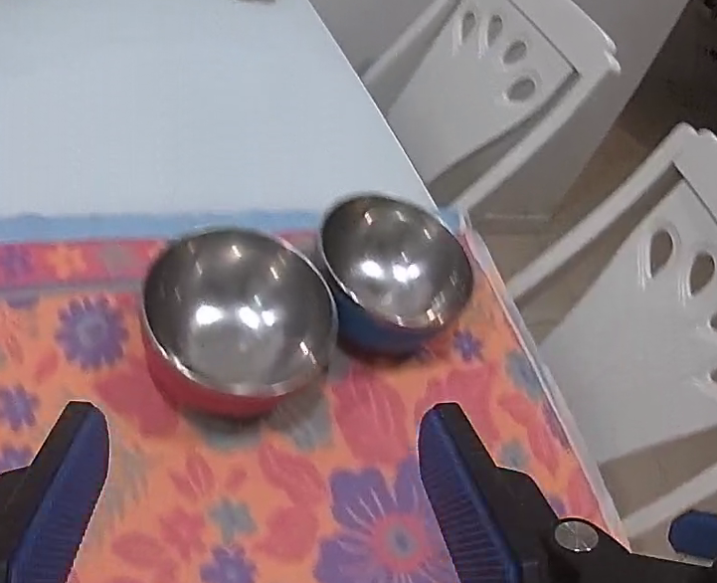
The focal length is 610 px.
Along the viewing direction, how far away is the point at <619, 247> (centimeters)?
Somewhere near 73 centimeters.

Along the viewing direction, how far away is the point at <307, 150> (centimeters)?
Somewhere near 59 centimeters.

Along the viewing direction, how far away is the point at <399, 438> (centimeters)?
Somewhere near 41 centimeters.

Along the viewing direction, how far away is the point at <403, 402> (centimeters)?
Somewhere near 43 centimeters.

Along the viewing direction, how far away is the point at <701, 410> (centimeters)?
Somewhere near 60 centimeters.

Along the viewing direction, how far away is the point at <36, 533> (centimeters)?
Somewhere near 7 centimeters.

